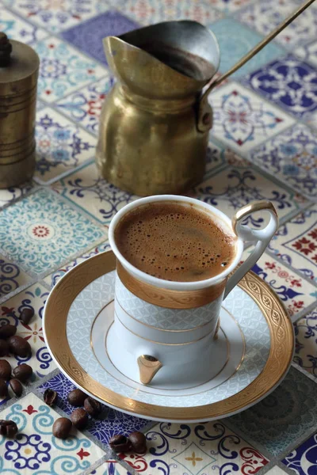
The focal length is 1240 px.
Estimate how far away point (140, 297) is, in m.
0.535
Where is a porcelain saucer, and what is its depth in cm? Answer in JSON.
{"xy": [186, 400], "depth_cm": 55.0}
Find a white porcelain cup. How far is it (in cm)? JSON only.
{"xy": [177, 304], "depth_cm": 53.2}
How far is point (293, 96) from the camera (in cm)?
78.5
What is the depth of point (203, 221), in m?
0.558
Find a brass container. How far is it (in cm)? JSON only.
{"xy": [156, 108], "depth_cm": 65.5}
